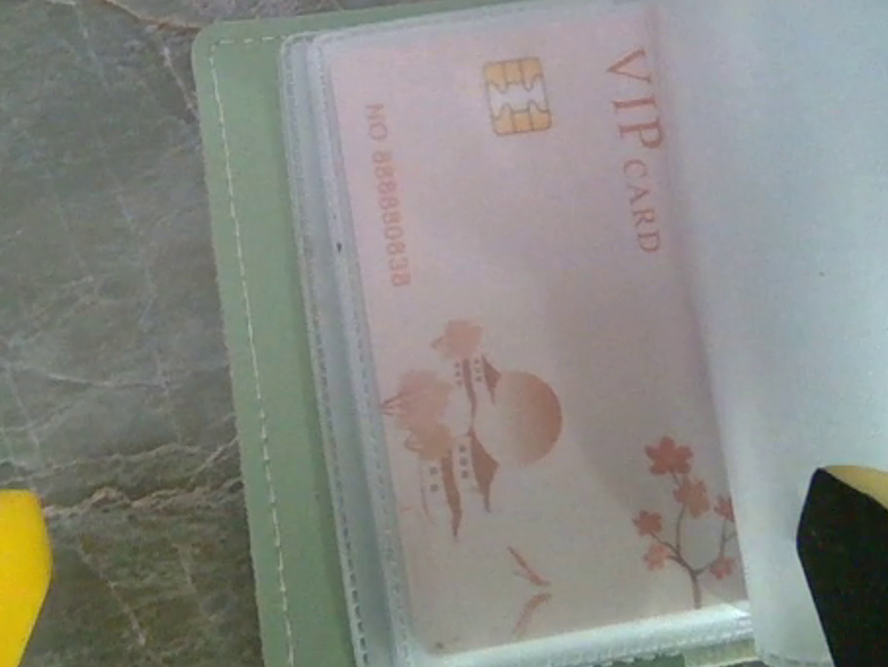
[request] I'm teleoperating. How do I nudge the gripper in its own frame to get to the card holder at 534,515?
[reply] Right: 0.6 in, down: 0.4 in and forward: 0.3 in
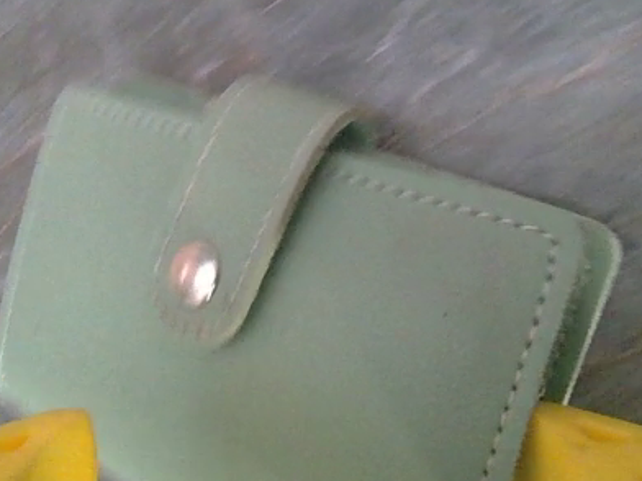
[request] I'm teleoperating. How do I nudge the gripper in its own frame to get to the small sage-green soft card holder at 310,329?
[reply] Right: 0.1 in, up: 0.4 in and forward: 0.4 in
